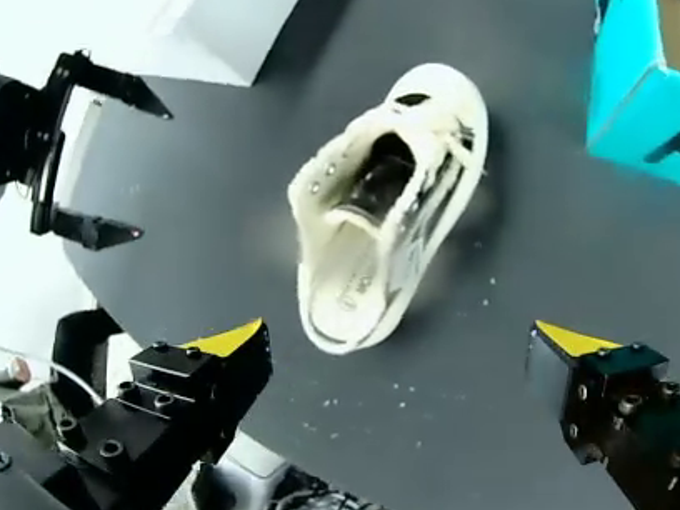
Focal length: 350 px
> Order the spot at pixel column 247, row 272 and the spot at pixel column 610, row 265 by distance to the camera: which is closest?
[A] the spot at pixel column 610, row 265 [B] the spot at pixel column 247, row 272
A
> Order the spot at pixel column 402, row 32 and the shoe near column 375, row 210 by distance to the camera: which is closest?
[A] the spot at pixel column 402, row 32 [B] the shoe near column 375, row 210
B
> Order the spot at pixel column 389, row 252 and the spot at pixel column 370, row 164 by distance to the camera: which is closest?
[A] the spot at pixel column 389, row 252 [B] the spot at pixel column 370, row 164
A
> Order the spot at pixel column 570, row 349 and the spot at pixel column 407, row 269 by distance to the camera: which is closest?
[A] the spot at pixel column 570, row 349 [B] the spot at pixel column 407, row 269
A
